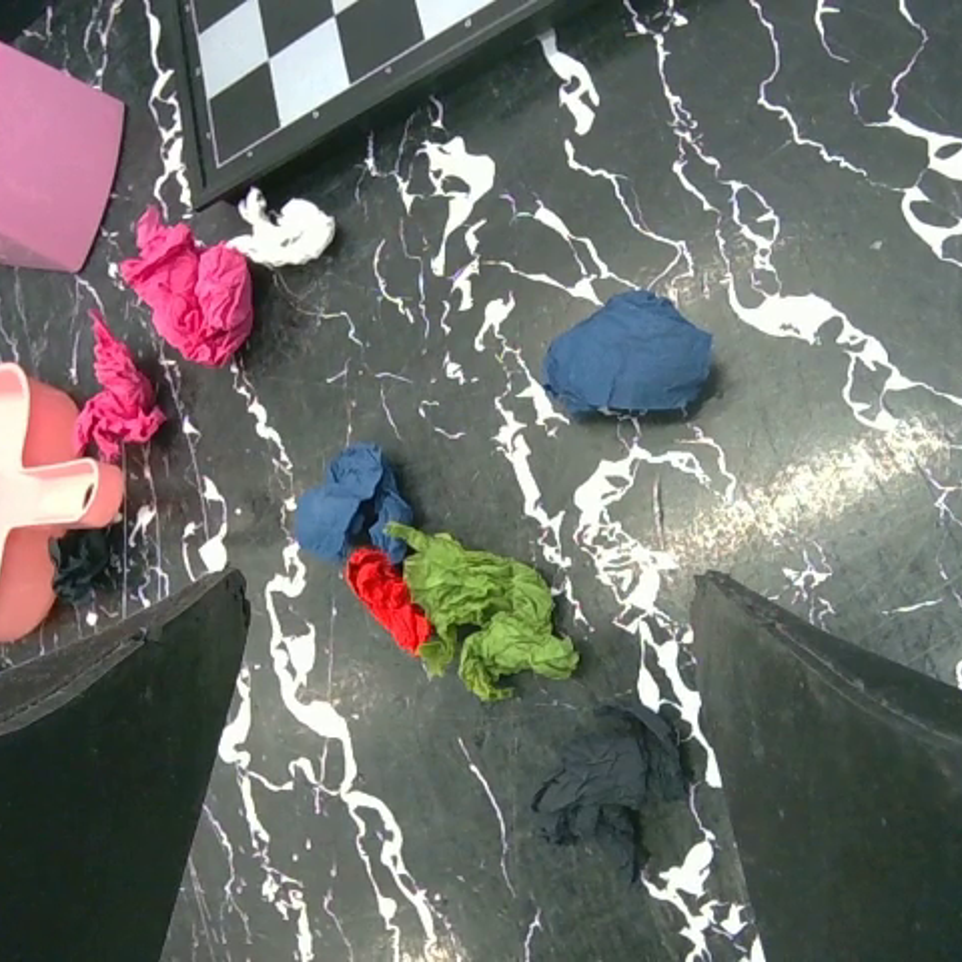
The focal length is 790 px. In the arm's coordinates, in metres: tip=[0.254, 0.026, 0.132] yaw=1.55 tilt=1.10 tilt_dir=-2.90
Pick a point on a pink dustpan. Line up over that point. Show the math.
Pink dustpan: at (41, 486)
Spot straight below the gripper: (635, 606)
Offset right in the image ≈ -0.253 m
Offset up in the image ≈ 0.054 m
Image right, in the arm's axes = (cos(yaw), sin(yaw)) = (cos(1.55), sin(1.55)) = (0.021, 1.000)
Image up, in the arm's axes = (-sin(yaw), cos(yaw)) = (-1.000, 0.021)
Move = offset right * image right + offset up * image up = -0.253 * (0.021, 1.000) + 0.054 * (-1.000, 0.021) = (-0.059, -0.252) m
New position = tip + move = (0.254, 0.026) + (-0.059, -0.252) = (0.195, -0.226) m
Length of the move = sqrt((-0.059)^2 + (-0.252)^2) = 0.259 m
Already lined up (within 0.02 m)? 0.259 >= 0.02, so no
